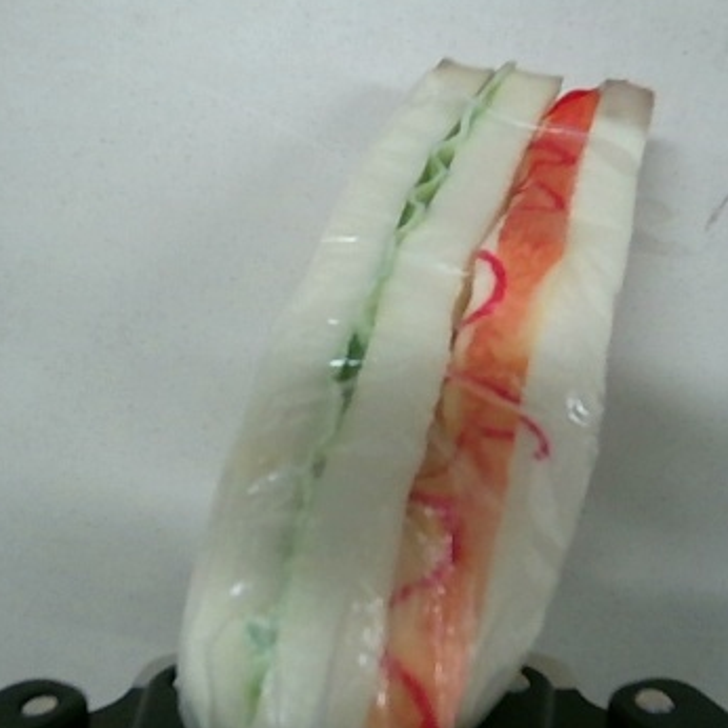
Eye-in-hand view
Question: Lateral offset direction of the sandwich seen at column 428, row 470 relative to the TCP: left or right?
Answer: right

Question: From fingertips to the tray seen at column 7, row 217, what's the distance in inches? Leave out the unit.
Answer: 5.5

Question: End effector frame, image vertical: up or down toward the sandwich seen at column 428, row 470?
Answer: up

